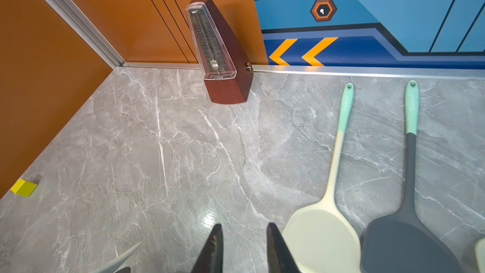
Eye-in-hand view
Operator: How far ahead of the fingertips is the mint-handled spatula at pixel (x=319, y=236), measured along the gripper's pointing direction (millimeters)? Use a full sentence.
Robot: Looking down the gripper's axis, the fingertips are behind the mint-handled spatula at pixel (x=319, y=236) by 114 millimeters.
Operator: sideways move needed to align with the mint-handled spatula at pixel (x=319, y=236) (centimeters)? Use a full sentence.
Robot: I need to move sideways to line up with the mint-handled spatula at pixel (x=319, y=236), and the move is 9.9 centimeters right.
